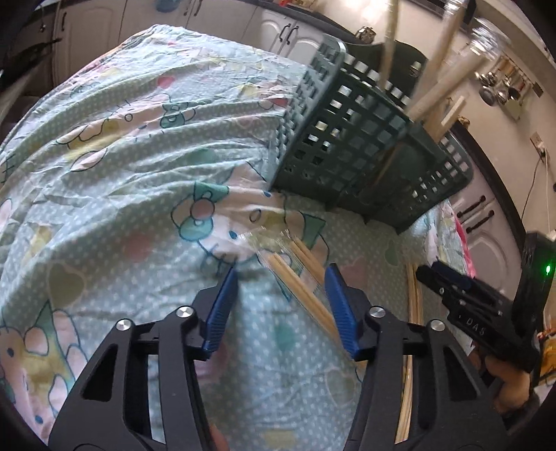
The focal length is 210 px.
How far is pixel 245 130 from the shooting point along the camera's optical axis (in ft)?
0.634

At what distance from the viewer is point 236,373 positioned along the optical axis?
0.090 meters

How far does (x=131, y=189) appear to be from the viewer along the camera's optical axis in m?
0.114

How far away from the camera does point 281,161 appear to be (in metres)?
0.146

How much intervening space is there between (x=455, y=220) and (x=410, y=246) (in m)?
0.281

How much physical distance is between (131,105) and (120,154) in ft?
0.241

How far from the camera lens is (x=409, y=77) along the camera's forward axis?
0.449 ft

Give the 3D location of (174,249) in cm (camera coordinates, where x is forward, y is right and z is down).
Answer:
(11.2, -5.8, 1.6)

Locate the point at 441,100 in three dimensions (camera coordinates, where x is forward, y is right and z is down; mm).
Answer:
(83, 96, -71)

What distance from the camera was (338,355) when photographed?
11.8 centimetres

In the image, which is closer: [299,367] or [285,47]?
[299,367]

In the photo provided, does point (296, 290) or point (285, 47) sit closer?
point (296, 290)

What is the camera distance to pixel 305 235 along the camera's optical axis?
157mm

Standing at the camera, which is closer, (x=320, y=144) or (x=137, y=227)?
(x=137, y=227)

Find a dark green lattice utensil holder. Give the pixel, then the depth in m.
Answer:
(351, 145), 0.133 m

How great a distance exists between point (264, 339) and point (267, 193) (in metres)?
0.103

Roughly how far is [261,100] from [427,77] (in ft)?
0.638

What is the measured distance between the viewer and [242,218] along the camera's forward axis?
0.141 meters
